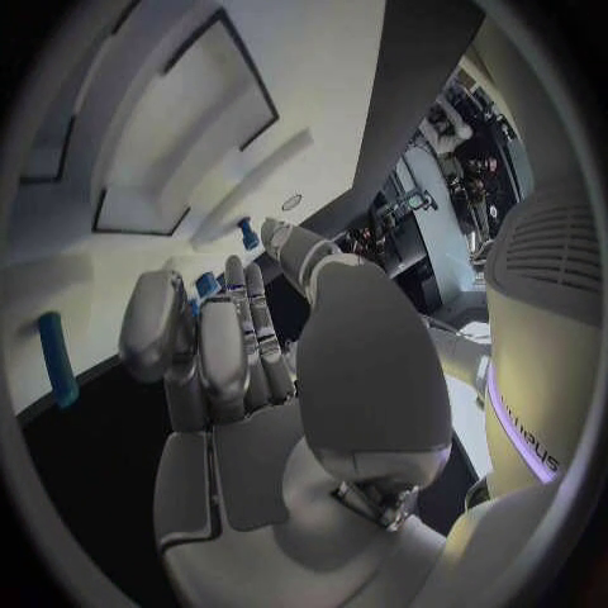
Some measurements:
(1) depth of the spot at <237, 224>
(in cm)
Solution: Around 13.3 cm.
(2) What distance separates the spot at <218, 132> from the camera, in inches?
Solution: That's 1.6 in.
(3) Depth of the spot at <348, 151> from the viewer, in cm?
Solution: Close to 13.3 cm.
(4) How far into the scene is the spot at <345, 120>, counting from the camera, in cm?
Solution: I'd estimate 9.1 cm.
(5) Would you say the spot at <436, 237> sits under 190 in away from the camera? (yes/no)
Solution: Yes.
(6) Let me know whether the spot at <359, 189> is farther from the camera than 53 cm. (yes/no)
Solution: No.
